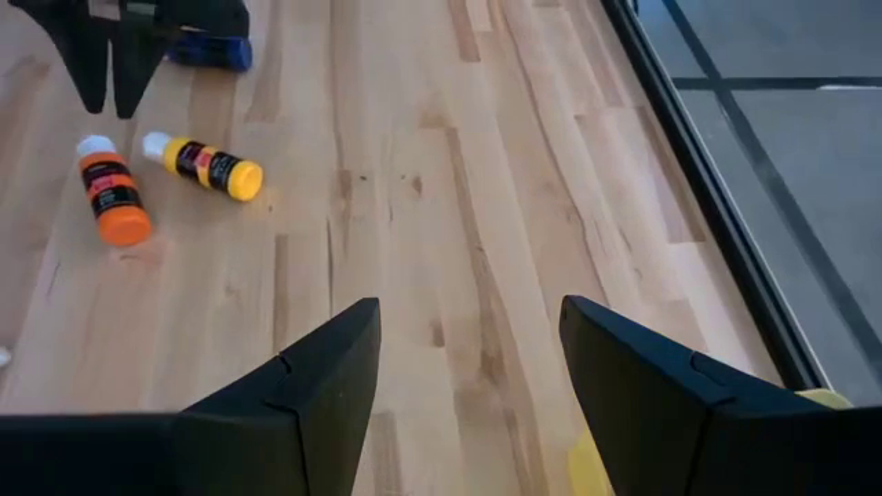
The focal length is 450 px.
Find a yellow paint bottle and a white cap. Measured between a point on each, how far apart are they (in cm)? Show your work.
Yellow paint bottle: at (228, 174), depth ≈ 37.1 cm
White cap: at (157, 139), depth ≈ 38.7 cm
Offset across the image ≈ 7.6 cm
Depth offset = 38.7 - 37.1 = 1.6 cm
Distance = sqrt(offset across the image^2 + depth offset^2) = sqrt(7.6^2 + 1.6^2) = 7.8 cm
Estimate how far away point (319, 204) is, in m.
0.403
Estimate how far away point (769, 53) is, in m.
2.033
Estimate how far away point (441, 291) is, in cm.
37.5
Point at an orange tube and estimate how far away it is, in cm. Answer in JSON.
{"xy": [112, 190], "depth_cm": 35.2}
